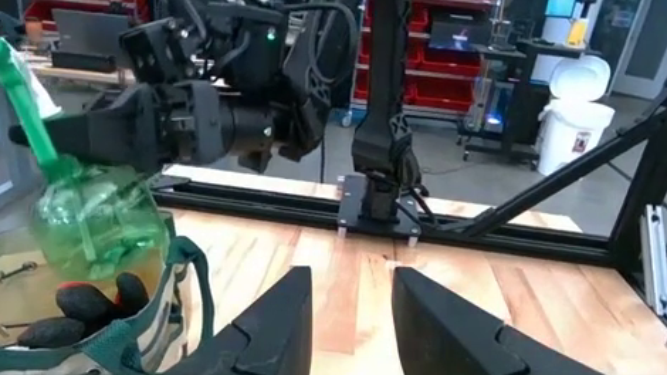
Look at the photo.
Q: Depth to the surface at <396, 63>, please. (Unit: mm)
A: 596mm.
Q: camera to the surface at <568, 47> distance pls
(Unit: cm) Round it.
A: 360cm.
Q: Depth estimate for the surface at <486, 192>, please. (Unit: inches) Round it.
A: 126in.
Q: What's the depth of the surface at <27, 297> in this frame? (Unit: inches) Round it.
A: 13in.
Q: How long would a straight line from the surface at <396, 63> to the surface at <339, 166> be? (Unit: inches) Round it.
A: 108in.
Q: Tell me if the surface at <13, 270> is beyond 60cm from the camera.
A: Nope.
